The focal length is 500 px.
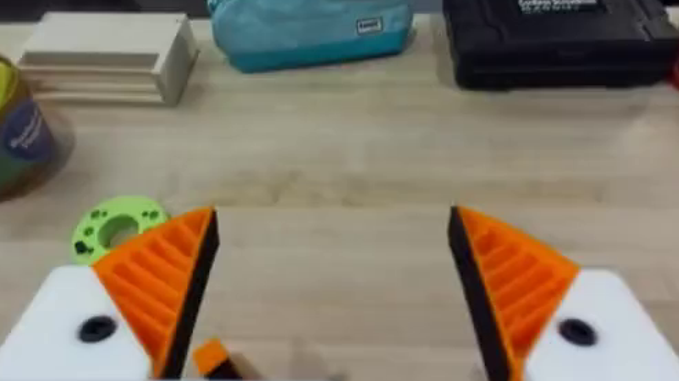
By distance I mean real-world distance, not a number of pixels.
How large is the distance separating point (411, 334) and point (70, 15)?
55.1 centimetres

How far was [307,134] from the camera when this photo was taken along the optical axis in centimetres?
54.7

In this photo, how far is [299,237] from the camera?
0.47 metres

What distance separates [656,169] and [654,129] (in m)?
0.05

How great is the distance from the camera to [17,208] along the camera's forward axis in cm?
50.6

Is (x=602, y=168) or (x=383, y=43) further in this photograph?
(x=383, y=43)

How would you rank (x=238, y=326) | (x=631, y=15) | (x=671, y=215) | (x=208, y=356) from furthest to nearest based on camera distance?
1. (x=631, y=15)
2. (x=671, y=215)
3. (x=238, y=326)
4. (x=208, y=356)

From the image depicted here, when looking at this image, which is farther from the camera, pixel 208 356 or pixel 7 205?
pixel 7 205

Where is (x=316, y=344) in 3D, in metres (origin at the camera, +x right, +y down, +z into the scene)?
(-0.019, 0.126, 0.413)

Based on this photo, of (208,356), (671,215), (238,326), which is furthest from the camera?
(671,215)

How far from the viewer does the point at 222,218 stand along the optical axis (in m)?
0.49

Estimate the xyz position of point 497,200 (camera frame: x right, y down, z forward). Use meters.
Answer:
(0.151, 0.009, 0.487)

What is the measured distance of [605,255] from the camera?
1.470ft

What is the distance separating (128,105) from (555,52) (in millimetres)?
480

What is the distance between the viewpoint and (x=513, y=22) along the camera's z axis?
1.797 ft

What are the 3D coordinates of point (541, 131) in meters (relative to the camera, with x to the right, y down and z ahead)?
(0.212, -0.062, 0.534)

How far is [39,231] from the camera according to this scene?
487 mm

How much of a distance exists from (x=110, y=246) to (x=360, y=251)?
23.6cm

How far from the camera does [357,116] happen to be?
561 mm

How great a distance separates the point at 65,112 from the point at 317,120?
0.30 metres

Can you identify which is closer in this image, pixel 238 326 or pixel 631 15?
pixel 238 326

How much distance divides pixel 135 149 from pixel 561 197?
44.2cm

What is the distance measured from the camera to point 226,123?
0.56 m
